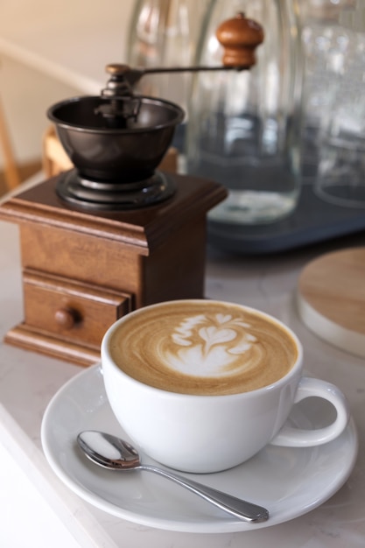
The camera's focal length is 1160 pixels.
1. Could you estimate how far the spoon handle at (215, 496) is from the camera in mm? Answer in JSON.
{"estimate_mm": 559}
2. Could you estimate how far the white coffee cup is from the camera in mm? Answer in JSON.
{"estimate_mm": 554}
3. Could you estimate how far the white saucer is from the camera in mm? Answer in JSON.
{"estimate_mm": 570}
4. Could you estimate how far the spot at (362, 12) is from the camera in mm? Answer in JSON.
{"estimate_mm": 846}
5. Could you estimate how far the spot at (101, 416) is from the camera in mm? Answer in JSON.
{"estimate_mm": 632}
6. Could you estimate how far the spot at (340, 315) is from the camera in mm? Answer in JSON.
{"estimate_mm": 747}
